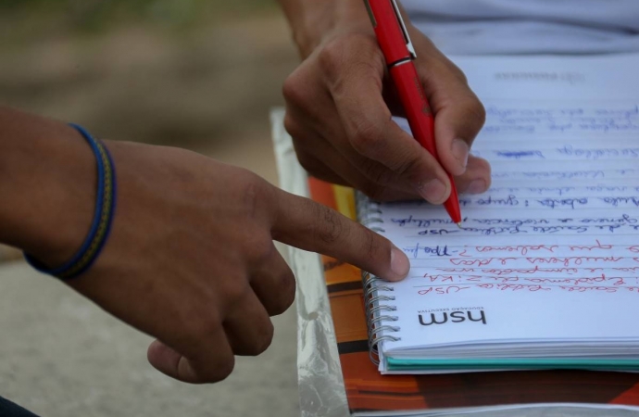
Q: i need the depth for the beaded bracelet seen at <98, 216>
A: ~50.2cm
